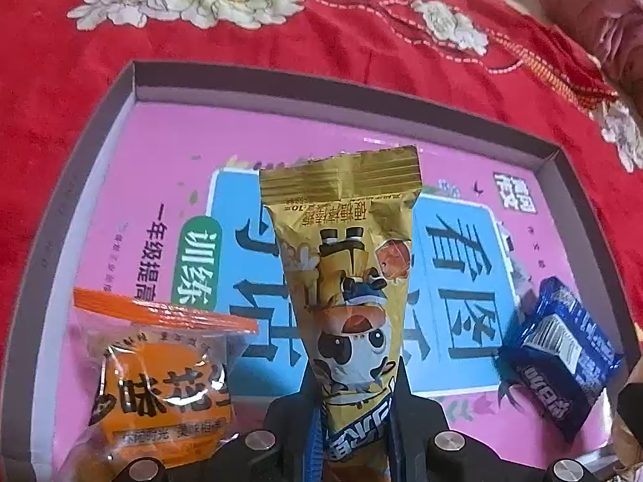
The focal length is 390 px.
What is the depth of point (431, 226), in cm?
21.1
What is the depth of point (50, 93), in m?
0.16
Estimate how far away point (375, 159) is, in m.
0.09
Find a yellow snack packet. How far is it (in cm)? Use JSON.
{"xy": [341, 215], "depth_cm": 8.7}
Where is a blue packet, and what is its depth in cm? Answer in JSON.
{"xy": [559, 353], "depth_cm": 16.4}
